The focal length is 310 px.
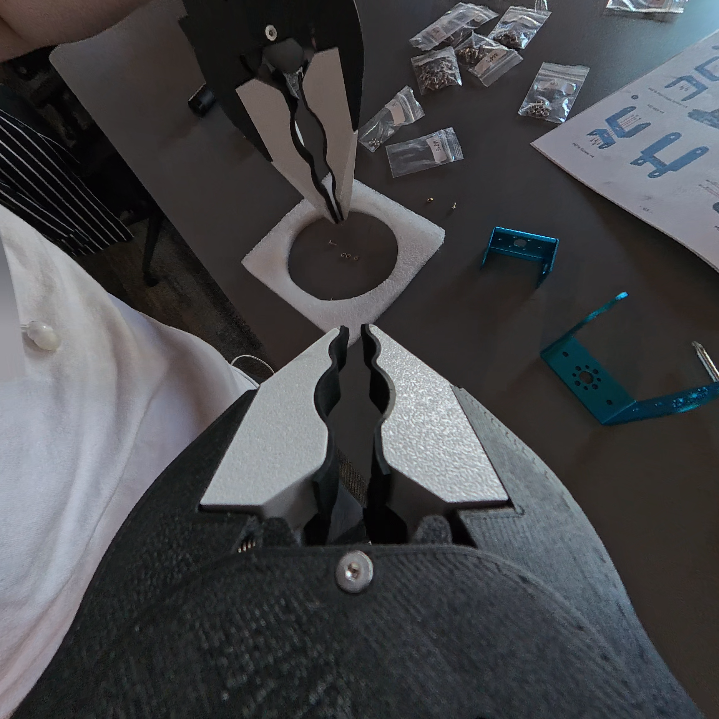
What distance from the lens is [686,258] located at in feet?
0.695

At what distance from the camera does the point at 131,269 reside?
1722 mm

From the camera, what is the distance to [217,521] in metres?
0.062

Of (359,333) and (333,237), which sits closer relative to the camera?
(359,333)

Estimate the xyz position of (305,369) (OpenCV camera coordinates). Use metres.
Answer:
(-0.018, 0.003, 0.104)

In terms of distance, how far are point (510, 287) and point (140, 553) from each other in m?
0.241

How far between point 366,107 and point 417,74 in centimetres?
6.2

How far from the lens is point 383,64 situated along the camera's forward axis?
1.037 feet

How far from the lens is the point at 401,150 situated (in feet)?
0.910

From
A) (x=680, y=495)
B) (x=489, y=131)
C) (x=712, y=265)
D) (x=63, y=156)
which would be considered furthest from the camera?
(x=63, y=156)

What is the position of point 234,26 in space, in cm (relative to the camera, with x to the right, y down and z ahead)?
(-6.4, -17.1, 15.6)

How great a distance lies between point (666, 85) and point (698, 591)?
1.220 ft

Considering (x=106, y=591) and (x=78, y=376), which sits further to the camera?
(x=78, y=376)

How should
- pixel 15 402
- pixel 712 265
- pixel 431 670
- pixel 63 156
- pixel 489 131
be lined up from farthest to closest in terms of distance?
pixel 63 156 → pixel 489 131 → pixel 712 265 → pixel 15 402 → pixel 431 670

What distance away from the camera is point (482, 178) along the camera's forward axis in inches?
10.10

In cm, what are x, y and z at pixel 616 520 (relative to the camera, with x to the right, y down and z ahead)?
(14.3, 8.9, 17.4)

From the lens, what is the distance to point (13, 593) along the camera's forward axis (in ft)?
0.422

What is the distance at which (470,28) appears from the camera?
0.308 meters

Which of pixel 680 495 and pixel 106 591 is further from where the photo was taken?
pixel 680 495

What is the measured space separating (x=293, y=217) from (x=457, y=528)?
0.852 ft

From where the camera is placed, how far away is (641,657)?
45mm

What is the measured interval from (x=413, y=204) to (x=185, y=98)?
305 millimetres

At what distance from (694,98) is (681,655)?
1.258 feet
